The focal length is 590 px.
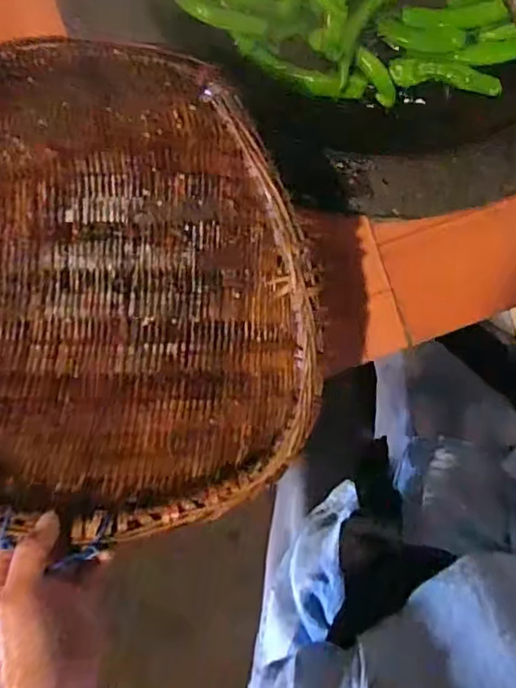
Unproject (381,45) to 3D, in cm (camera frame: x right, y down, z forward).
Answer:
(12.4, -30.6, 54.3)

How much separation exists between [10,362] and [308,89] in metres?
0.376

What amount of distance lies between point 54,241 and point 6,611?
0.284m

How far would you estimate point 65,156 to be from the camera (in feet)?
1.773

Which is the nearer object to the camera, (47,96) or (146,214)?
(47,96)

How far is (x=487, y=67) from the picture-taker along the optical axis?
52.7 centimetres

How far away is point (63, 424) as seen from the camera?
0.584 meters

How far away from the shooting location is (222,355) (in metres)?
0.569

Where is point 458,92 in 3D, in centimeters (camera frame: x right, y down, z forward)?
(20.5, -25.7, 54.5)

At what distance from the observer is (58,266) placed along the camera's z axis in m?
0.578

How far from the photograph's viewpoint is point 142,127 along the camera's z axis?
1.710 ft

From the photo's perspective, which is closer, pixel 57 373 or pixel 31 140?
pixel 31 140

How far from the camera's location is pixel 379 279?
1.863ft

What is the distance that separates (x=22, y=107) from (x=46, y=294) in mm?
170

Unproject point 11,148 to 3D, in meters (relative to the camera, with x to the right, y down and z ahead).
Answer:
(-0.214, -0.177, 0.528)

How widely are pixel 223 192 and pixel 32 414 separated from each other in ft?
0.835

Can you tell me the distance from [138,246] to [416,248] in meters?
0.265

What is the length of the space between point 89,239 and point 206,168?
0.130 m

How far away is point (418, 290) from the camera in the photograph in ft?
1.875

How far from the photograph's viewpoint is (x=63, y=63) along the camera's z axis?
483mm
